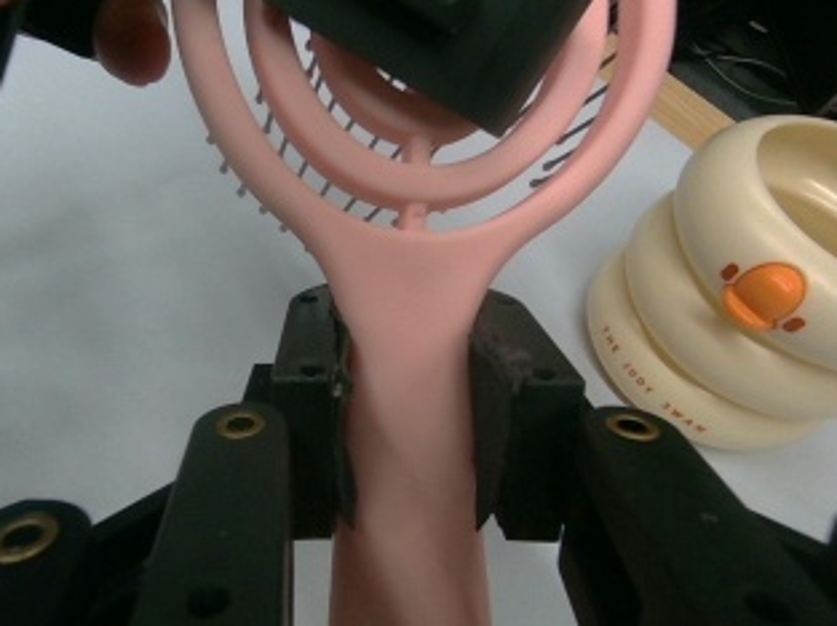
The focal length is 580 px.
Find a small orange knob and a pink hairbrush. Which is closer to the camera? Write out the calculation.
Small orange knob: at (763, 295), depth ≈ 17.2 cm
Pink hairbrush: at (410, 271), depth ≈ 7.6 cm
Depths: 7.6 < 17.2
Closer to the camera: pink hairbrush
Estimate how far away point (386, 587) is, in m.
0.077
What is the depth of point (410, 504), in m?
0.078
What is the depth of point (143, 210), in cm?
26.3
